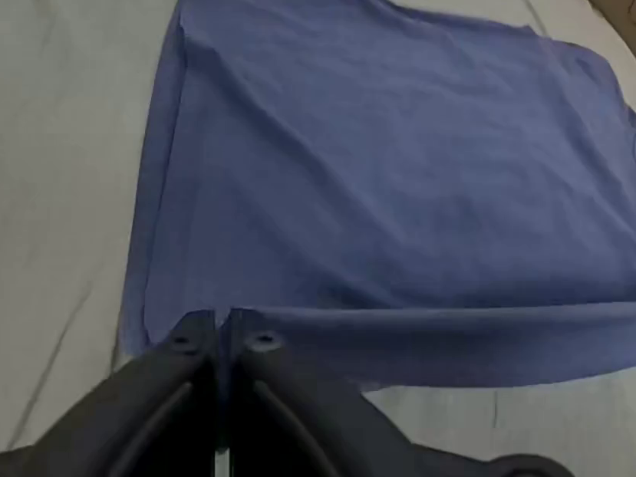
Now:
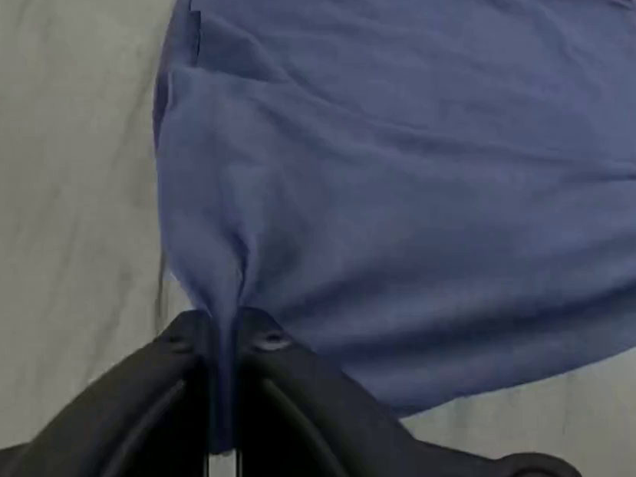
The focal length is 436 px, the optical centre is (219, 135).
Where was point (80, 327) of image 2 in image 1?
[72, 267]
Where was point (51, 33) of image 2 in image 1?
[67, 58]
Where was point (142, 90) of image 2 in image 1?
[136, 104]
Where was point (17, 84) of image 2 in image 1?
[38, 92]
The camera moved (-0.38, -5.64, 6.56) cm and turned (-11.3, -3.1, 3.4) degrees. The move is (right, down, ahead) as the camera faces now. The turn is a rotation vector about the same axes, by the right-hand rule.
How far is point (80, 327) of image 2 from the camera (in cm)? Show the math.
In image 1: (72, 267)
Lens distortion: too large to triangulate
Depth ≈ 18.3 cm
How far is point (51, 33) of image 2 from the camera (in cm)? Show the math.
In image 1: (67, 58)
Lens distortion: too large to triangulate
Depth ≈ 26.2 cm
